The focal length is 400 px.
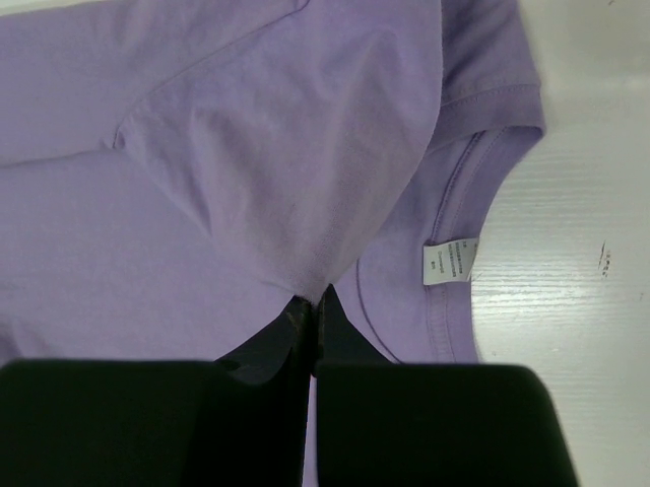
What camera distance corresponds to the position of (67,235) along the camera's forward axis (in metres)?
0.27

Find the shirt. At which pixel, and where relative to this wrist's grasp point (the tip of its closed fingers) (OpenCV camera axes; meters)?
[203,153], offset (-0.071, -0.070, 0.084)

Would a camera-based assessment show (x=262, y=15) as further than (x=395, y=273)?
No

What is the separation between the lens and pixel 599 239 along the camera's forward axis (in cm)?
22.0

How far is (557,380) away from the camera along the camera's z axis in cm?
25.3

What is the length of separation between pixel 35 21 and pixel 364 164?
8.13 inches

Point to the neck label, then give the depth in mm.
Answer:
(451, 261), 235 mm

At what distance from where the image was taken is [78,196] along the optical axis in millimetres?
259

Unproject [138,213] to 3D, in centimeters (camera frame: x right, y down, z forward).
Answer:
(-12.9, -1.8, 26.2)

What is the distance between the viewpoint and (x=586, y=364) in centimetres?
24.6

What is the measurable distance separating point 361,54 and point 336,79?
0.02 metres

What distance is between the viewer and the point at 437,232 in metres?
0.23

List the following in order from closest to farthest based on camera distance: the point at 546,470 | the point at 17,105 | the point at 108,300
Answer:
the point at 546,470, the point at 17,105, the point at 108,300

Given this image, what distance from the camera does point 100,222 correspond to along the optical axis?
26.8 cm

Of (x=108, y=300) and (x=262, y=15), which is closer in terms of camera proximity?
(x=262, y=15)

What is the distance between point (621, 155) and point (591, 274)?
0.221 feet

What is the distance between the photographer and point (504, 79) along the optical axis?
19.6cm

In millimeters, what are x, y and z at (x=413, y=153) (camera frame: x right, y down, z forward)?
(38, -42, 192)
